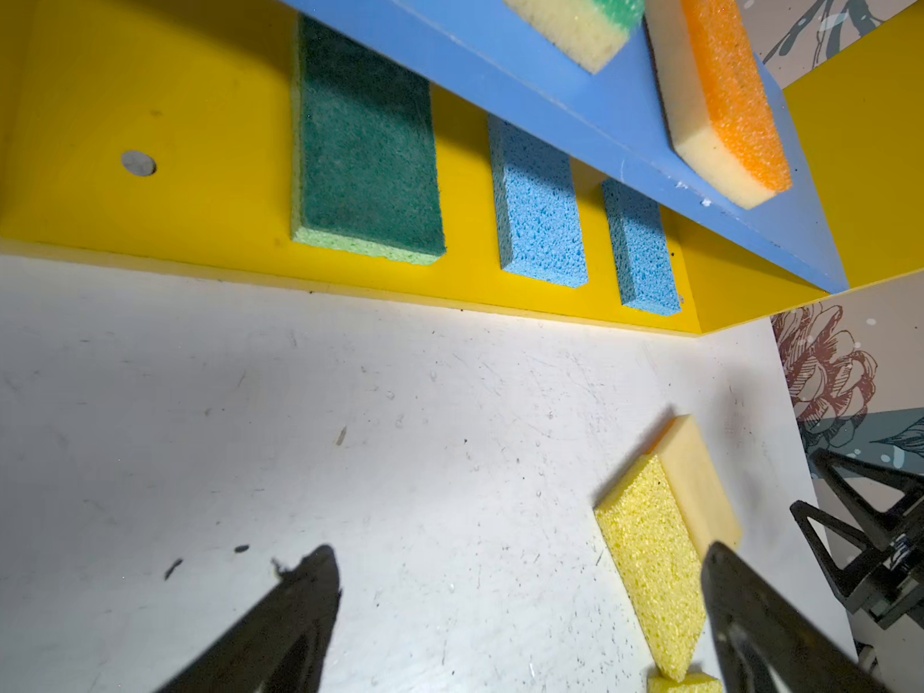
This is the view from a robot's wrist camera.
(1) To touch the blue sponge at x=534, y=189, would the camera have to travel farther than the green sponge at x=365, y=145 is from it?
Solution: yes
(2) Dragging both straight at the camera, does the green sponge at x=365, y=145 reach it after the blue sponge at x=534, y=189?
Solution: no
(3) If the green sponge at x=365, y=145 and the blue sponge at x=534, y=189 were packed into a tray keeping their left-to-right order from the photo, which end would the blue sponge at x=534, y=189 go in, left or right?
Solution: right
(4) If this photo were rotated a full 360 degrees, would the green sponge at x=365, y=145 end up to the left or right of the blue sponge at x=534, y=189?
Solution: left
